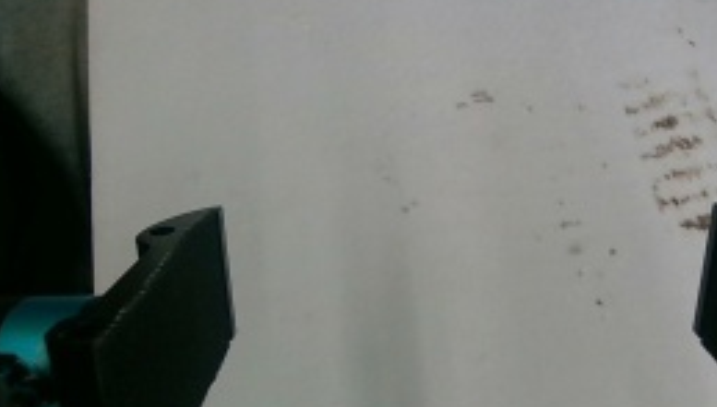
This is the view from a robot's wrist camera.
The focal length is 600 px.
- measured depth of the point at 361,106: 25.9 cm.
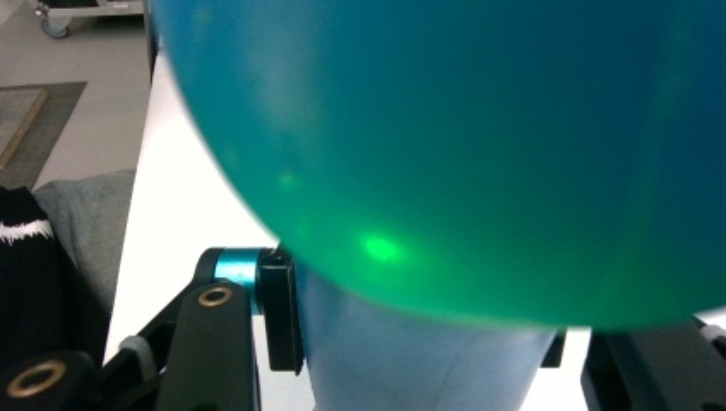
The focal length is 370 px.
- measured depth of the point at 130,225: 24.2 cm.
